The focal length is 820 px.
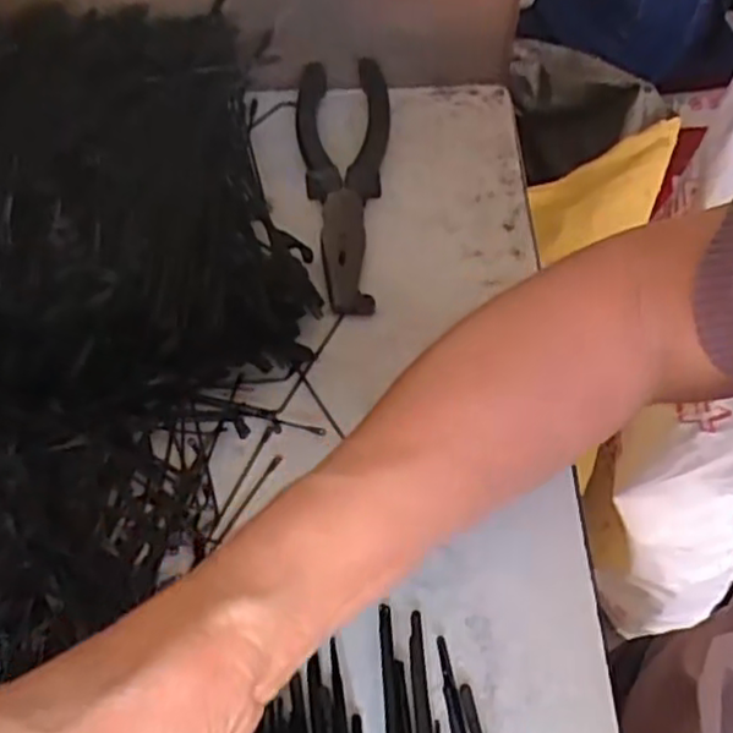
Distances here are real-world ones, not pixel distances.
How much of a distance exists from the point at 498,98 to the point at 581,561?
305 mm

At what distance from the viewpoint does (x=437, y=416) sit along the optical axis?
25.8 cm

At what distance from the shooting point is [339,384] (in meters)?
0.39

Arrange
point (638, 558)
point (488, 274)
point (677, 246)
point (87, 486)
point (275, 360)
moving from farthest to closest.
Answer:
point (638, 558)
point (488, 274)
point (275, 360)
point (87, 486)
point (677, 246)

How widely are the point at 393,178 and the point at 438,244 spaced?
0.170ft

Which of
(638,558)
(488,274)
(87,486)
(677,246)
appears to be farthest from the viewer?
(638,558)

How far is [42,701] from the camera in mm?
189

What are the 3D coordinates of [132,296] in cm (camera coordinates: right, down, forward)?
(-10.1, -3.0, 35.9)

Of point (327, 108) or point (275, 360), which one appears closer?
point (275, 360)

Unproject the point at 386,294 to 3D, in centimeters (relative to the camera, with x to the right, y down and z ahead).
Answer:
(1.0, -3.5, 40.7)

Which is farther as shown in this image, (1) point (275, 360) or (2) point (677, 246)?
(1) point (275, 360)

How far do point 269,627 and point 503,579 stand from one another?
13.4 centimetres

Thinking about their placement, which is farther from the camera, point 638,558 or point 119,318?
point 638,558

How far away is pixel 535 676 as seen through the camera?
0.29 m

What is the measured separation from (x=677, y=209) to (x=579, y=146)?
0.376 ft

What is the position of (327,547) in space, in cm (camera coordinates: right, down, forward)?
(-1.1, 5.1, 22.8)

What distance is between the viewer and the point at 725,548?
880 mm

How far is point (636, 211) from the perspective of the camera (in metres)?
0.61

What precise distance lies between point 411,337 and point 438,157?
132 mm

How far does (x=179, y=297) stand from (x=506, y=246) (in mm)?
171

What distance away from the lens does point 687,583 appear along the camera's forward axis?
88.2cm

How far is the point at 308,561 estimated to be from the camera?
0.22 m

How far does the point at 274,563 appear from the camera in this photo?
0.22 meters
